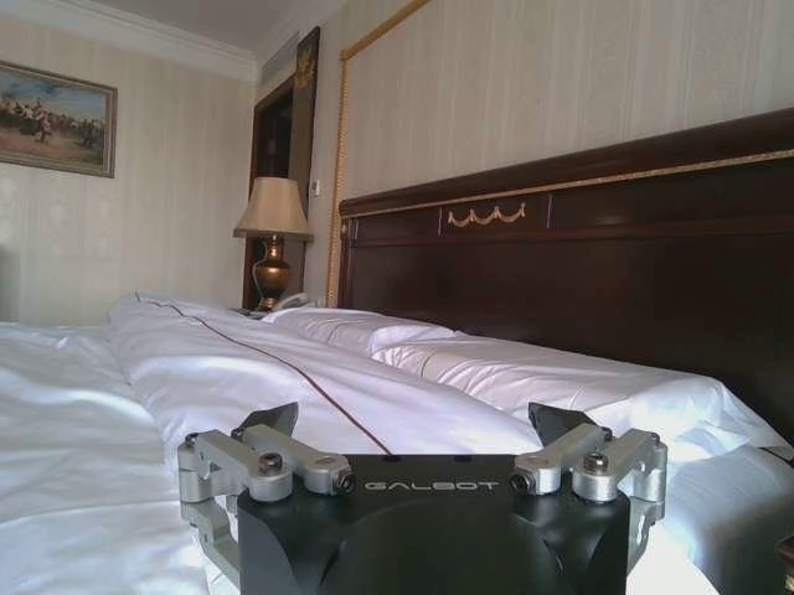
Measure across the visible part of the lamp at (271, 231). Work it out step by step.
Physical size: about 58.6 cm
Endpoints: (256, 178), (287, 284)
Size in the image = sqrt((287 - 256)^2 + (284 - 178)^2) = 110 px
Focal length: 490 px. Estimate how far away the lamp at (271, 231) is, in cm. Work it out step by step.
Distance from the camera = focal length * physical size / size in the image = 490 * 58.6 / 110 = 261.0 cm
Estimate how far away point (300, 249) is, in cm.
282.6
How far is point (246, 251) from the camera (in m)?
3.770
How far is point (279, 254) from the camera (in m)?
2.610
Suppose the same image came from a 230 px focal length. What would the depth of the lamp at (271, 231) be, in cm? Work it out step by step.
Distance from the camera = focal length * physical size / size in the image = 230 * 58.6 / 110 = 122.5 cm
